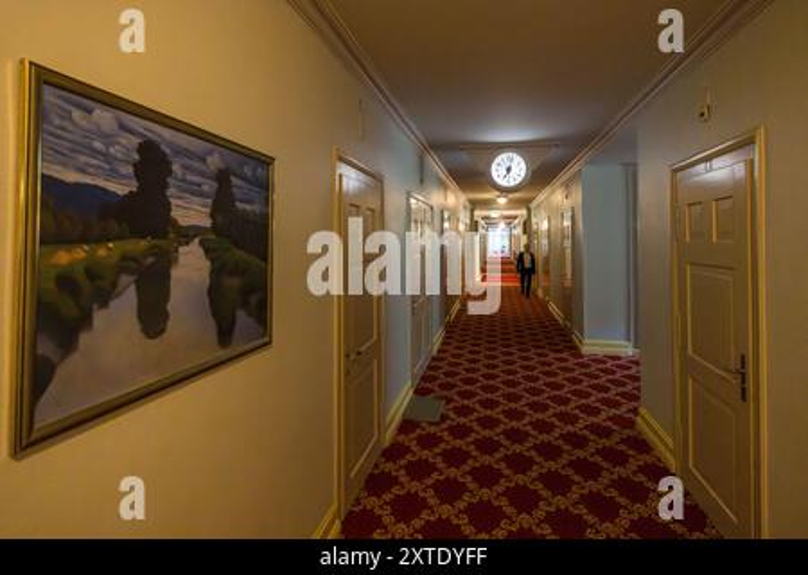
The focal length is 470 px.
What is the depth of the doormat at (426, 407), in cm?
439.5
